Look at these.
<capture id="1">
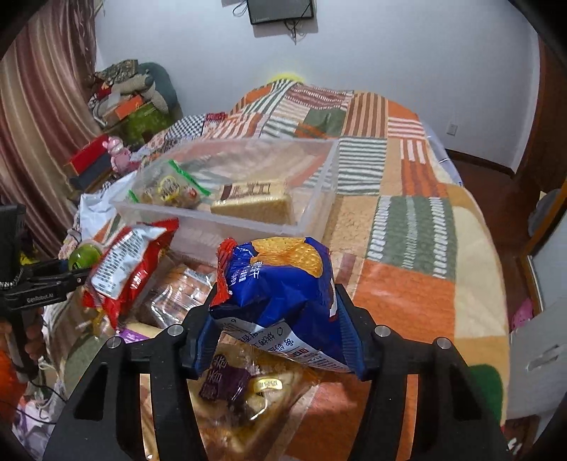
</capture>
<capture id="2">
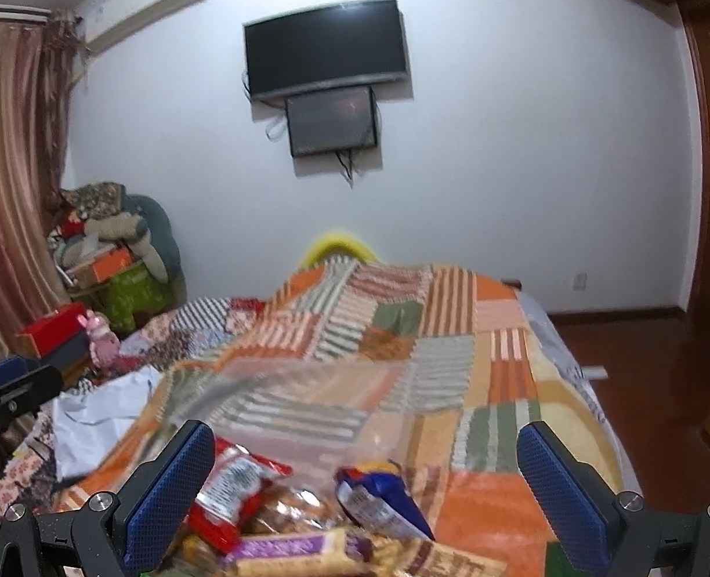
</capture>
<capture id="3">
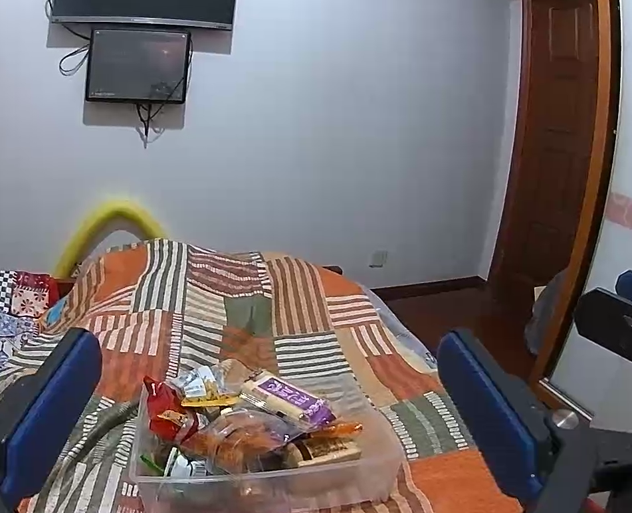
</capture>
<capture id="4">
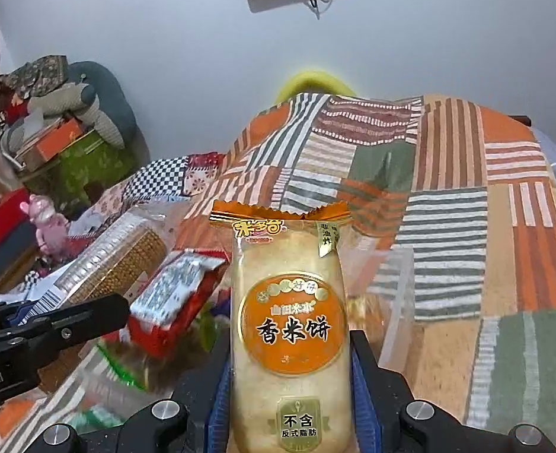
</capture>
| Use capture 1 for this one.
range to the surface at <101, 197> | 26.1 in |
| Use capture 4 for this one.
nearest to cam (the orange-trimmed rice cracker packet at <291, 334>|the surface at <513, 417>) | The orange-trimmed rice cracker packet at <291, 334> |
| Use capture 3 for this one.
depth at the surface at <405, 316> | 83.8 in |
